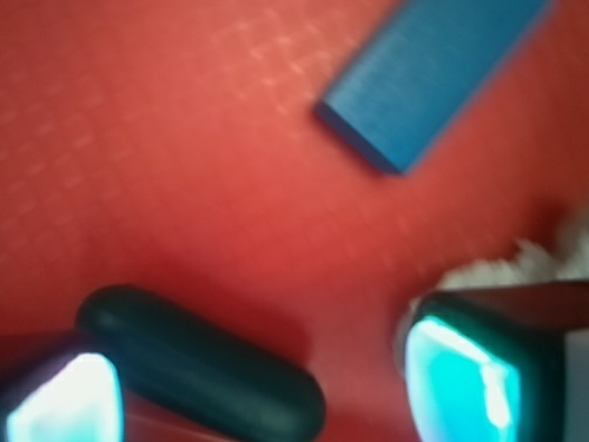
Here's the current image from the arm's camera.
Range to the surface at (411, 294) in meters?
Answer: Around 0.123m.
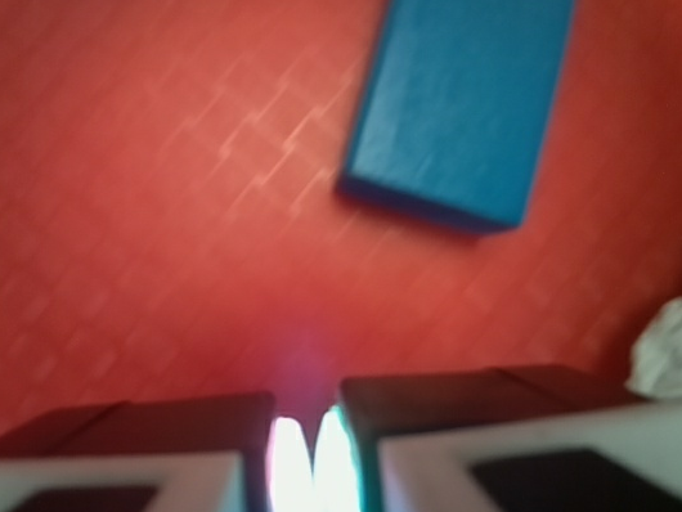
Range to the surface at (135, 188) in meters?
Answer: Around 0.078m.
